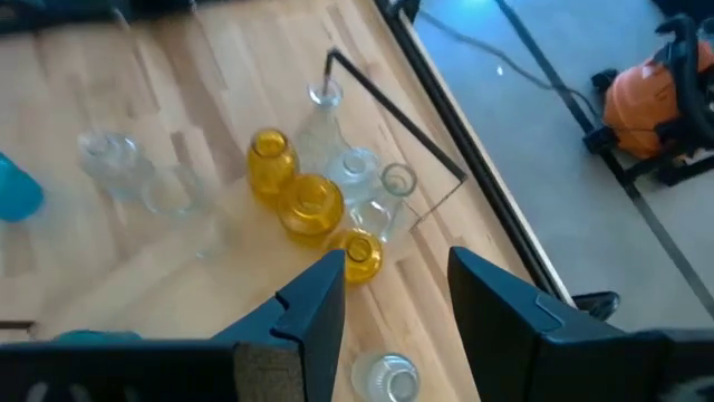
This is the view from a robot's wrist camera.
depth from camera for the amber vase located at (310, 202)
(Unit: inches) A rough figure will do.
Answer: Roughly 15 in from the viewpoint.
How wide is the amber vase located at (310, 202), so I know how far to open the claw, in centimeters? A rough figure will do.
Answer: Somewhere near 6 cm.
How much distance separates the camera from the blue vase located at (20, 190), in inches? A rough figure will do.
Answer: Its depth is about 16 in.
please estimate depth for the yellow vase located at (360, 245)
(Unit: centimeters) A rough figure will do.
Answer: 36 cm, roughly.
